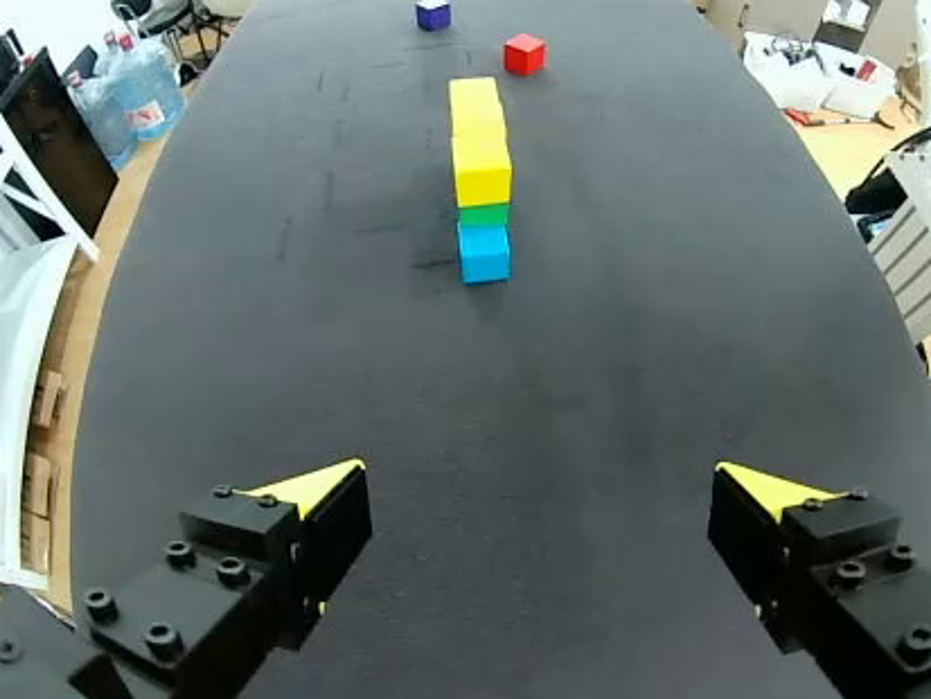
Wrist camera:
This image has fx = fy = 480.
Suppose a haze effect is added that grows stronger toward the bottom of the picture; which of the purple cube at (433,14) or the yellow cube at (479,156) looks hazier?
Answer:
The yellow cube
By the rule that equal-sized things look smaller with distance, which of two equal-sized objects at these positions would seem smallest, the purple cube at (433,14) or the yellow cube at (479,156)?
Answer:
The purple cube
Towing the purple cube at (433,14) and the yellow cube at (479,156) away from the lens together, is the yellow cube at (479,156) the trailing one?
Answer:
Yes
